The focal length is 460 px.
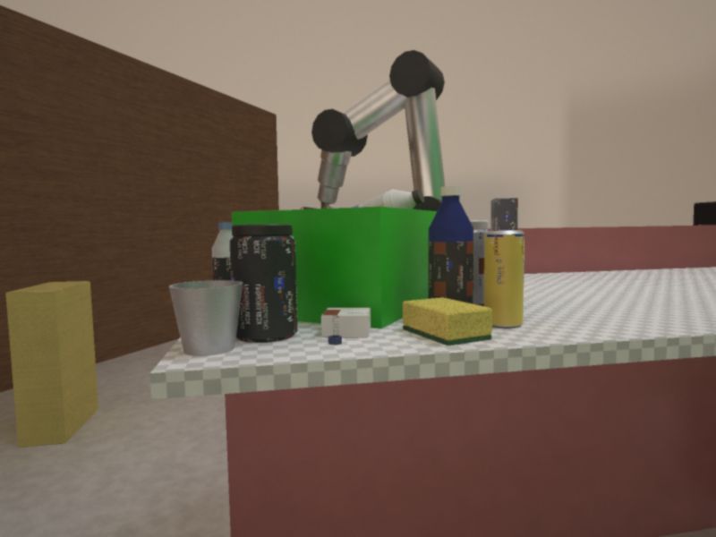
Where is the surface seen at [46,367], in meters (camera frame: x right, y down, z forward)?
(-1.499, 0.477, 2.223)

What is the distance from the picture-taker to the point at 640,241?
142.2cm

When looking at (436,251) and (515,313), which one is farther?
(436,251)

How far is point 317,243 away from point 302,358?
0.723 feet

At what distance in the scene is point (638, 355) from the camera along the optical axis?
22.45 inches

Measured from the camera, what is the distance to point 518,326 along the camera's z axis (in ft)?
2.080

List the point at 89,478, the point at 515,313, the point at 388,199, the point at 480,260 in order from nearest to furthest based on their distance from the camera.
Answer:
1. the point at 515,313
2. the point at 480,260
3. the point at 388,199
4. the point at 89,478

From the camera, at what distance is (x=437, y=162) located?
1135 mm

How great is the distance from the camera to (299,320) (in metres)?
0.703

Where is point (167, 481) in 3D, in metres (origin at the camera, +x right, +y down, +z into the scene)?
(-0.786, 0.882, 1.907)

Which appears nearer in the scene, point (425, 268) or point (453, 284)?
point (453, 284)

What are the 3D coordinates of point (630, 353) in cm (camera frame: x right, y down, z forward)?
(33.6, 10.5, 56.8)

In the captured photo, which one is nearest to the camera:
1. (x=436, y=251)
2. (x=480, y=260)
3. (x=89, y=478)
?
(x=436, y=251)

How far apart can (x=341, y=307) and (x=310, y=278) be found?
66 millimetres

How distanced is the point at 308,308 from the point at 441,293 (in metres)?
0.199

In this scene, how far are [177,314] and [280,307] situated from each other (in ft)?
0.395

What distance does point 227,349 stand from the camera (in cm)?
53.2

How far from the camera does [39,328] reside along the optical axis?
86.72 inches

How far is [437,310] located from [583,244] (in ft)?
3.333

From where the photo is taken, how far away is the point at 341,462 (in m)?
1.302

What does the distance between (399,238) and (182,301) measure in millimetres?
330

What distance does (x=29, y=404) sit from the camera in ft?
7.288

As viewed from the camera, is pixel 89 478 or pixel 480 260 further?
pixel 89 478
